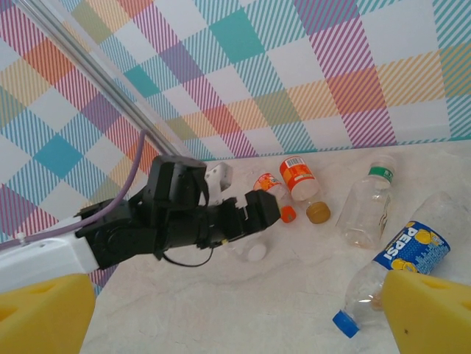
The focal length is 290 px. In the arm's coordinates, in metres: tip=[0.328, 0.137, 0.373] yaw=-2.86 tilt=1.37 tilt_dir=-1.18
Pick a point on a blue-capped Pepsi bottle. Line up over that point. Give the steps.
Blue-capped Pepsi bottle: at (437, 228)
Going straight down, the gripper lands: below the picture
Gap right in the picture ≈ 0.125 m
Gap up in the picture ≈ 0.192 m
Picture right, in the arm's axes = (cos(yaw), sin(yaw)) = (cos(-2.86), sin(-2.86)) = (-0.961, -0.278)
Picture up, in the arm's axes = (-sin(yaw), cos(yaw)) = (0.278, -0.961)
Move = gap right * picture right + gap up * picture up = 0.125 * (-0.961, -0.278) + 0.192 * (0.278, -0.961) = (-0.067, -0.219) m
Target = tip + move = (0.328, 0.137) + (-0.067, -0.219) = (0.261, -0.082) m
Distance to move = sqrt((-0.067)^2 + (-0.219)^2) = 0.229 m
Already lined up (within 0.02 m)? 0.229 >= 0.02, so no
